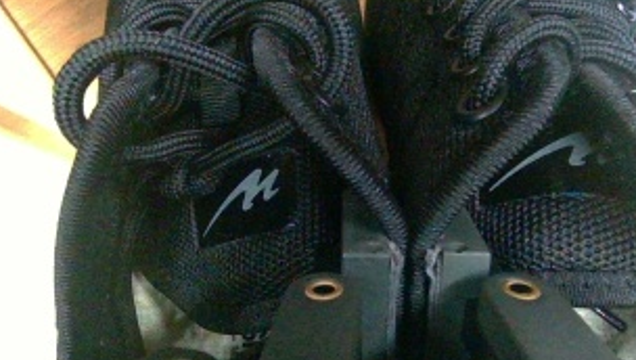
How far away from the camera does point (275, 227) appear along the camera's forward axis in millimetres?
95

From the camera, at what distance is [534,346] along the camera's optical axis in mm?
57

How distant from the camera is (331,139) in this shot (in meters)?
0.080

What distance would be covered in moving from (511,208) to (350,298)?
4.2 centimetres

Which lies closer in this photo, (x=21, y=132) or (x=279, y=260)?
(x=279, y=260)

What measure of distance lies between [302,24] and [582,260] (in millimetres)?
71

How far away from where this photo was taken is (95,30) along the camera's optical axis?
240mm

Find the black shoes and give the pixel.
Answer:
(375,162)

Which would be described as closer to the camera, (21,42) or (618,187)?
(618,187)

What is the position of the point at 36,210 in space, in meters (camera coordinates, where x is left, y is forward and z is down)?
(0.132, 0.223, 0.015)

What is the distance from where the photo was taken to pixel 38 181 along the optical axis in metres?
0.227

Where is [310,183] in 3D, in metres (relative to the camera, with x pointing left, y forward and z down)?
(0.001, 0.095, 0.001)

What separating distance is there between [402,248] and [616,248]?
4.3 centimetres

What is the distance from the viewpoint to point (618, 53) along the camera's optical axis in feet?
0.270

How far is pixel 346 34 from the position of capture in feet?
0.296

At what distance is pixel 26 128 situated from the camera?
0.233 m

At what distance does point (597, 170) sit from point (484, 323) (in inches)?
1.69
